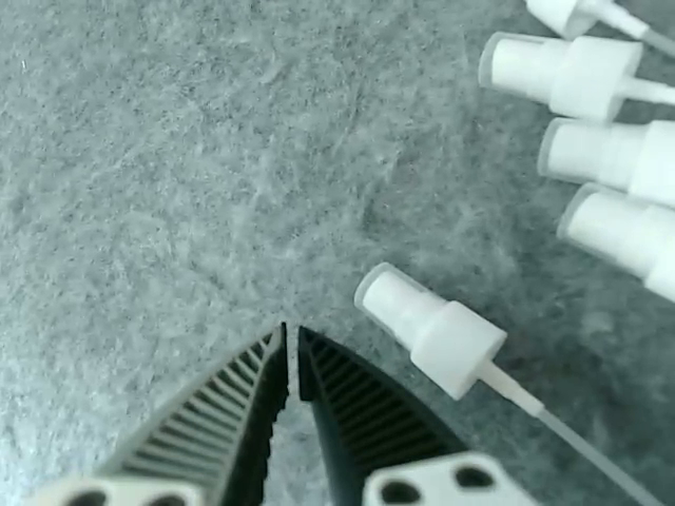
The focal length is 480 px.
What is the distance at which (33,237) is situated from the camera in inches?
8.96

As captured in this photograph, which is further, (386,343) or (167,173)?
(167,173)

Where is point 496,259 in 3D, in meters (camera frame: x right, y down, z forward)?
(0.049, 0.001, 0.145)

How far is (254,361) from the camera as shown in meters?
0.109

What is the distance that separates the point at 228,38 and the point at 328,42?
0.166 feet

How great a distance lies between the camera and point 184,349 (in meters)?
0.180

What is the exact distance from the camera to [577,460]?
0.419 feet

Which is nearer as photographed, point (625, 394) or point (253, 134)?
point (625, 394)

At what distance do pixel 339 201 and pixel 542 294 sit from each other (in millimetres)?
73

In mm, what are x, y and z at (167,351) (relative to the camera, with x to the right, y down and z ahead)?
(-65, 37, 183)

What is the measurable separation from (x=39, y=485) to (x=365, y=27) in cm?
22.4

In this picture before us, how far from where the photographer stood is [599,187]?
131 millimetres

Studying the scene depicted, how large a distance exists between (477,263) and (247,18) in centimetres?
14.7

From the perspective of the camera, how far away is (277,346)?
0.119 m

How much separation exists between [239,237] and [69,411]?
0.102 m

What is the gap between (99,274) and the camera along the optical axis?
20.5 centimetres

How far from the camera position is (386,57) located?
17.6cm

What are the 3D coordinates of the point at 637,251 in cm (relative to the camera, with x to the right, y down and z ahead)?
(7.6, -0.1, 12.0)

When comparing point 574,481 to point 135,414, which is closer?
point 574,481

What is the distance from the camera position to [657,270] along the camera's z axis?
117mm

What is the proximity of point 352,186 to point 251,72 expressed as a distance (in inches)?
2.89
